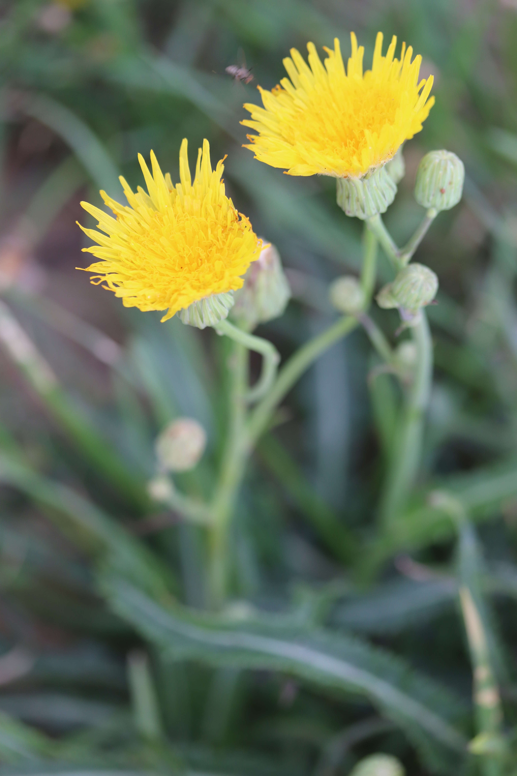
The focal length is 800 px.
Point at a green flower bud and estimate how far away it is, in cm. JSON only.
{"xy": [262, 290], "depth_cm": 16.7}
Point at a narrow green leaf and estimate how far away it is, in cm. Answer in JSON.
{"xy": [300, 660], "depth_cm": 18.2}
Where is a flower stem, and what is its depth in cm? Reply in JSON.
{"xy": [229, 476], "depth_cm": 19.3}
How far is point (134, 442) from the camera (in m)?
0.255
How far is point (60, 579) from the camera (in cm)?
25.8
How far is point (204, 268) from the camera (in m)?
0.144
